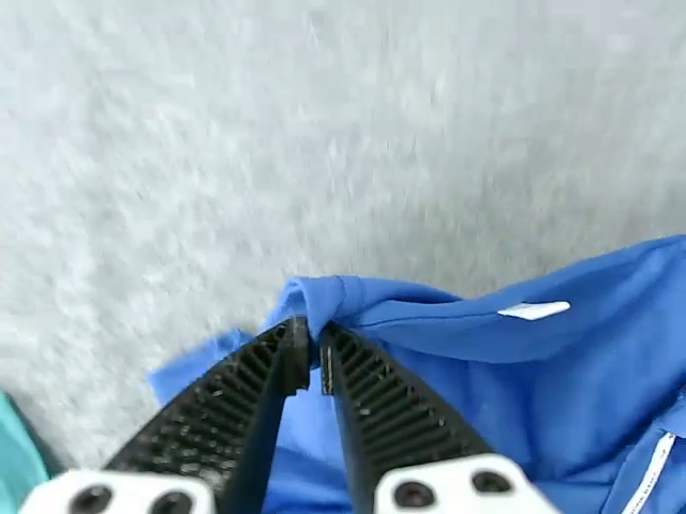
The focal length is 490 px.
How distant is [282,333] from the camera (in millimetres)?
129

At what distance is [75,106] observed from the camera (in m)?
0.33

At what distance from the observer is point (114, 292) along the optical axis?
30.9 centimetres

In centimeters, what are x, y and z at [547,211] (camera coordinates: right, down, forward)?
(12.8, -2.5, 28.8)

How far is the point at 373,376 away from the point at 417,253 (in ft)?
0.64

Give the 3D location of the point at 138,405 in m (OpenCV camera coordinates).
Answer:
(-0.116, 0.093, 0.298)

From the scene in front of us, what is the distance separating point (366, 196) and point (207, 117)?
11.6 centimetres

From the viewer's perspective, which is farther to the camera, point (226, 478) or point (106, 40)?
point (106, 40)

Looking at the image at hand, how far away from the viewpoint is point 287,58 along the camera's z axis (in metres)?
0.32

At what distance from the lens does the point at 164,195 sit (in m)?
0.31

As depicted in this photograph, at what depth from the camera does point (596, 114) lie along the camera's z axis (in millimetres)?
294

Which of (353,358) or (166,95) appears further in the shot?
(166,95)

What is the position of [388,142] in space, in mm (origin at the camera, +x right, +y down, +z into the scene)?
(37, -69, 304)

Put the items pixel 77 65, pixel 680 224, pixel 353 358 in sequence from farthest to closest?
pixel 77 65, pixel 680 224, pixel 353 358

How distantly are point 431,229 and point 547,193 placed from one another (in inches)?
2.79

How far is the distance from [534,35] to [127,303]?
30.5 cm

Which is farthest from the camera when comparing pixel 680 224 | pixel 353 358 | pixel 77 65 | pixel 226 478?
pixel 77 65

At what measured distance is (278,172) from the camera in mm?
307

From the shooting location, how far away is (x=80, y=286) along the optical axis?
312mm

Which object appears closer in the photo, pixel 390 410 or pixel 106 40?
pixel 390 410

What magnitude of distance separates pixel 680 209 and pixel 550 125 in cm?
8.7

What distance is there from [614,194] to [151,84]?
0.30 meters

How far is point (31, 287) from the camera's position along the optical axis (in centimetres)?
31.6
